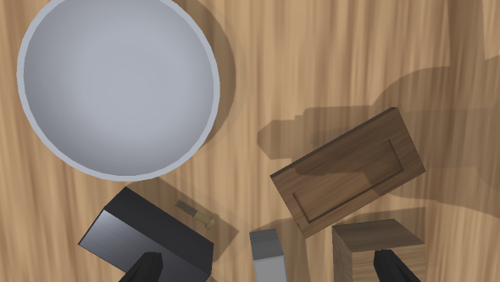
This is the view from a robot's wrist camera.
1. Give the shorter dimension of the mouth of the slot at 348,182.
22 millimeters
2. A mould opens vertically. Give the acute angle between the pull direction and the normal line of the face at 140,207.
90 degrees
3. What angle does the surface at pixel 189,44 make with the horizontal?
49 degrees
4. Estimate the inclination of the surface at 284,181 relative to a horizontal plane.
0 degrees
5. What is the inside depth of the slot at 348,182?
4 millimeters
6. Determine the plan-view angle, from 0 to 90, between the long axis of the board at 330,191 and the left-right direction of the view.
29 degrees
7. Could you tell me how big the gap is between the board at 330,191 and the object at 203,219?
40 millimeters
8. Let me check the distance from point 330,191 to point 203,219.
76 millimeters
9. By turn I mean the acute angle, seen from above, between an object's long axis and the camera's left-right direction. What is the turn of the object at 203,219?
35 degrees
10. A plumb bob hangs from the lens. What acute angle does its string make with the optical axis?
8 degrees
